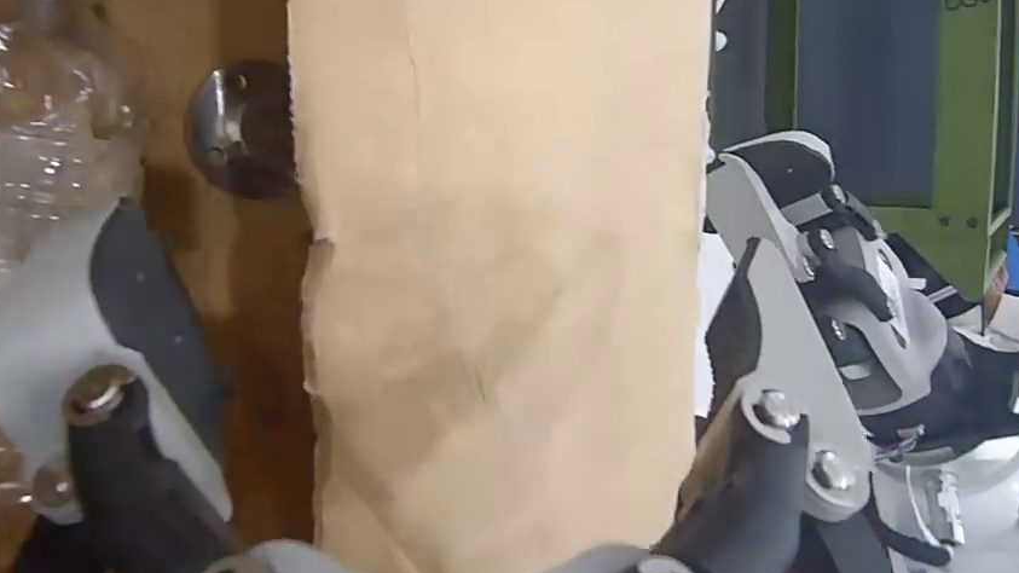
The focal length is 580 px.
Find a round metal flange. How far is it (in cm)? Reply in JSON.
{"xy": [241, 110], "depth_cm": 23.6}
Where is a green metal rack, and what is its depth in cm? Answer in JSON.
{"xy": [961, 230], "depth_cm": 61.5}
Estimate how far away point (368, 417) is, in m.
0.134
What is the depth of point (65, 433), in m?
0.080
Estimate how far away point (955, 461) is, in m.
0.228
